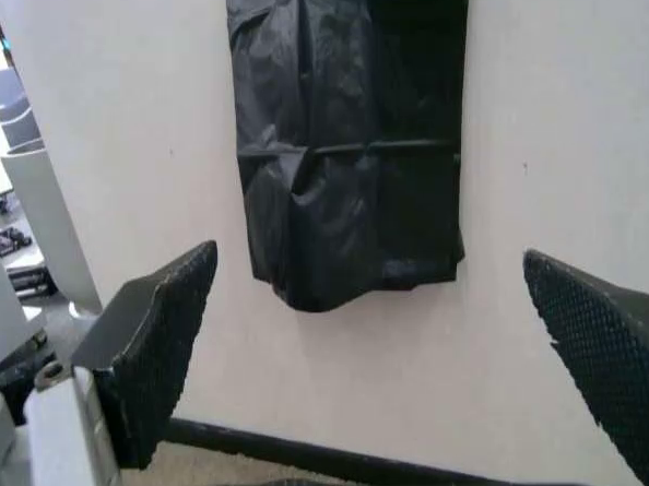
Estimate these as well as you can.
(1) For this image, determine the depth of the spot at <485, 350>.
Options: 894mm | 500mm
Solution: 500mm
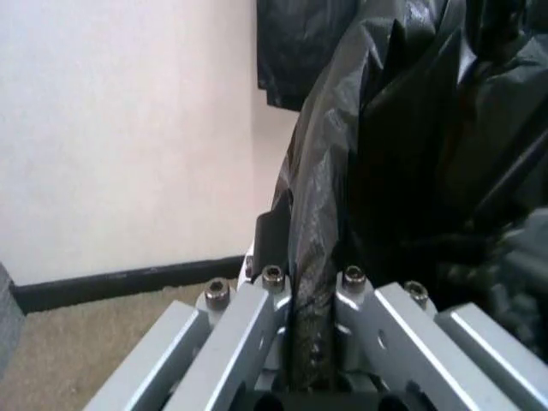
(2) For this image, determine the depth of the spot at <80, 101>.
Options: 182mm | 857mm | 395mm | 1861mm
Solution: 395mm
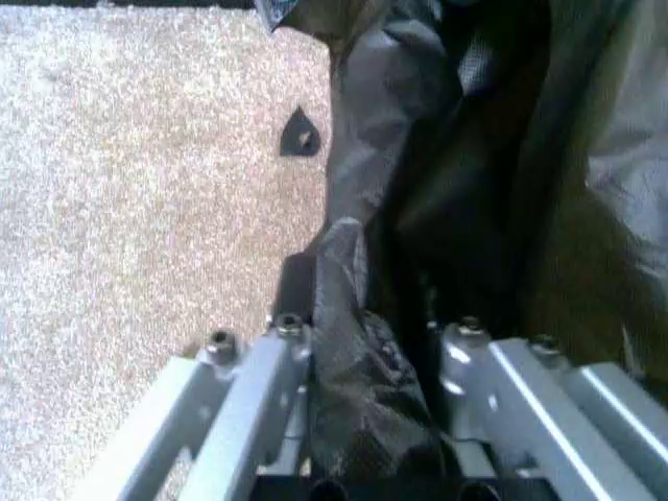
(3) For this image, determine the depth of the spot at <53, 112>.
Options: 244mm | 358mm | 526mm | 773mm
Solution: 358mm
